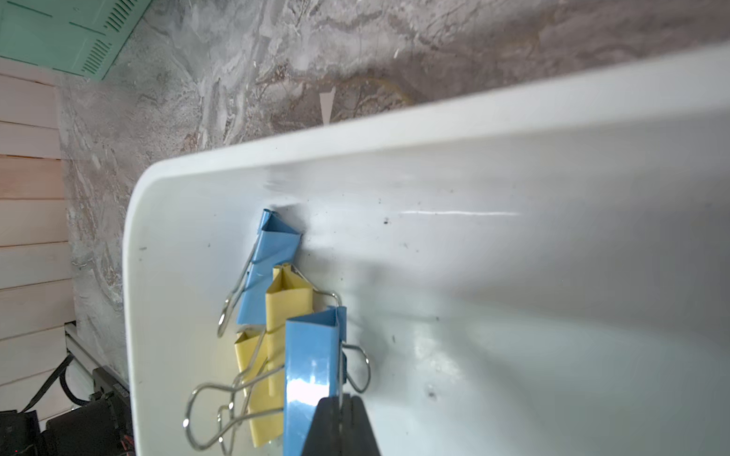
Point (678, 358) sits 3.3 in from the camera.
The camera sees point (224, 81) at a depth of 7.6 in.
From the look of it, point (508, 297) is 4.2 in from the camera.
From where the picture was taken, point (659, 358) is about 3.4 in away.
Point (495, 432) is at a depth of 4.4 in.
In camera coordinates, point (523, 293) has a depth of 4.1 in.
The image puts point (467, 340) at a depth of 4.5 in.
